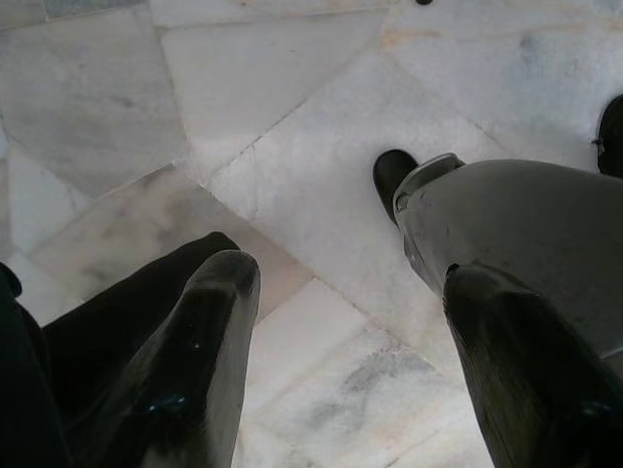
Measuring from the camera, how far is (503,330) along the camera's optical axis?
0.235 ft

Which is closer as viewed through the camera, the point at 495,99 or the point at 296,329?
the point at 495,99

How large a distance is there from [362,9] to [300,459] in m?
0.741

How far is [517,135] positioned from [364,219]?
9.81 inches

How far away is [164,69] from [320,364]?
533 millimetres

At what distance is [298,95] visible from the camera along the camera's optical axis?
61.2cm

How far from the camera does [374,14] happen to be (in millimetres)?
575

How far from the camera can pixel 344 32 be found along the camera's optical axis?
1.919 ft

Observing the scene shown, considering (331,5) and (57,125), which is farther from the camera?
(57,125)

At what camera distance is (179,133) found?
0.650m

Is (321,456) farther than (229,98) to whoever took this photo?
Yes

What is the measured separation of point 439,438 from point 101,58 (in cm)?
82.4

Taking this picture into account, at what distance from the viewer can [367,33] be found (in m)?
0.581

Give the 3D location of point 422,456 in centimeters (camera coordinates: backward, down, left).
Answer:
(-69.9, 37.9, -19.0)

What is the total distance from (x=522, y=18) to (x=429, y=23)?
12.3cm

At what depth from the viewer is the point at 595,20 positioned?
54.0 cm

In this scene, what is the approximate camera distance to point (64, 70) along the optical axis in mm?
658

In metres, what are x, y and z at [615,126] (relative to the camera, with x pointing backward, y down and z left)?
(-0.549, -0.145, -0.412)

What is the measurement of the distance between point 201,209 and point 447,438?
556 millimetres

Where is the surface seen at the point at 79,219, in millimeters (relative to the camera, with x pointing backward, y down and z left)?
(-705, -24, 395)

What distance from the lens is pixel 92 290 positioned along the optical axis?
73.0 centimetres
